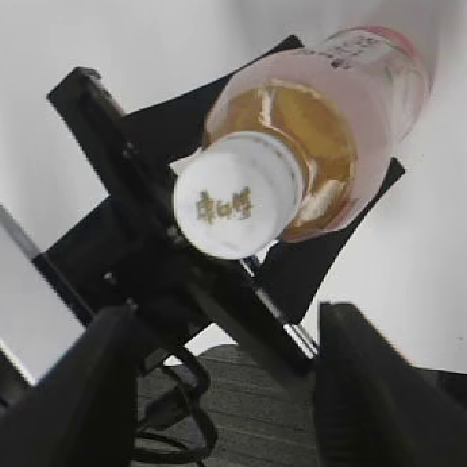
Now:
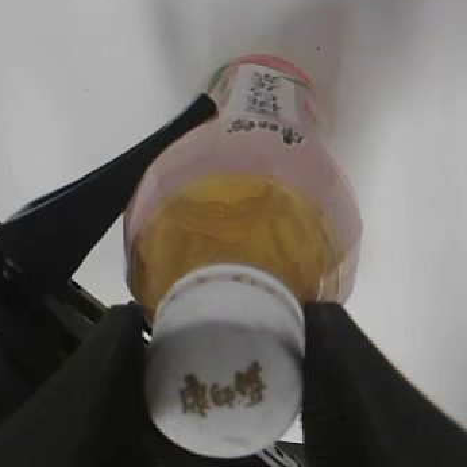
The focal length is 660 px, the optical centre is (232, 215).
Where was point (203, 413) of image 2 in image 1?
[210, 222]
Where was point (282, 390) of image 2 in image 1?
[263, 210]
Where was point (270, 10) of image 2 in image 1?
out of view
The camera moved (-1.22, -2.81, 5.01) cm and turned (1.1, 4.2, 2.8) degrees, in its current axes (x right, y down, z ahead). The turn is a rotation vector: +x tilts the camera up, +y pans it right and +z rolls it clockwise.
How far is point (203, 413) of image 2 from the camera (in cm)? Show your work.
Match in image 1: (210, 222)
Lens distortion: small
With the camera's turn undone = (210, 222) rotated by (-1.1, -4.2, -2.8) degrees = (162, 237)
Shift in y = 237 - 413 = -176 px
Pixels from centre = 237 - 215 = 22 px
Depth = (focal length × move down - pixels from centre × move ahead) / shift = (660 × (-2.81) - 22 × 5.01) / (-176) = (-1854.6 - 110.22) / (-176) = -1964.82 / (-176) = 11.2 cm
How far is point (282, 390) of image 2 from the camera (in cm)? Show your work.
Match in image 1: (263, 210)
Lens distortion: small
With the camera's turn undone = (263, 210) rotated by (-1.1, -4.2, -2.8) degrees = (215, 222)
Shift in y = 222 - 390 = -168 px
Pixels from centre = 222 - 215 = 7 px
Depth = (focal length × move down - pixels from centre × move ahead) / shift = (660 × (-2.81) - 7 × 5.01) / (-168) = (-1854.6 - 35.07) / (-168) = -1889.67 / (-168) = 11.2 cm
